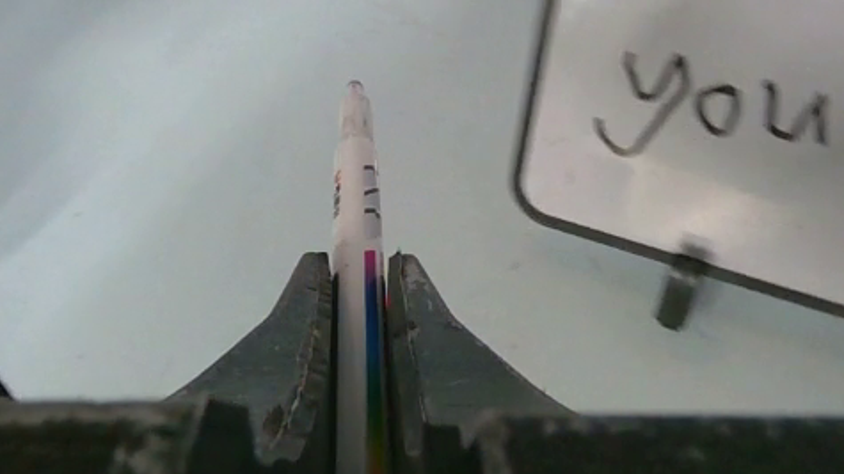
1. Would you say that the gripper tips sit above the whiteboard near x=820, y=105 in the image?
No.
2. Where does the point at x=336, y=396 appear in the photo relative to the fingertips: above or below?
The point at x=336, y=396 appears below the fingertips in the photo.
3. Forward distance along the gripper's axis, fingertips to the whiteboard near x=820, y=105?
Close to 12.2 cm.
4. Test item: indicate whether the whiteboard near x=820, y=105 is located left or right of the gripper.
Right.
